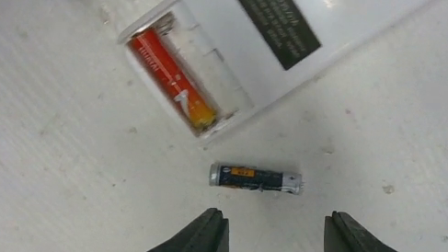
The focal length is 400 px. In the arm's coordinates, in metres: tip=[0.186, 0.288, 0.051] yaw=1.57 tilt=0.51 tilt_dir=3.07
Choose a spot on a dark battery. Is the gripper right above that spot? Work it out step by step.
Dark battery: pixel (255, 177)
Going straight down, the gripper lands at: (273, 182)
Gap right in the picture ~ -0.008 m
Gap up in the picture ~ 0.002 m
Picture right, in the arm's axes = (cos(yaw), sin(yaw)) = (cos(1.57), sin(1.57)) = (0.001, 1.000)
Picture up, in the arm's axes = (-sin(yaw), cos(yaw)) = (-1.000, 0.001)
Move = gap right * picture right + gap up * picture up = -0.008 * (0.001, 1.000) + 0.002 * (-1.000, 0.001) = (-0.002, -0.008) m
Target = tip + move = (0.186, 0.288) + (-0.002, -0.008) = (0.184, 0.280) m
Length of the move = sqrt((-0.002)**2 + (-0.008)**2) = 0.008 m
Lined up (within 0.02 m)? 0.008 < 0.02, so yes
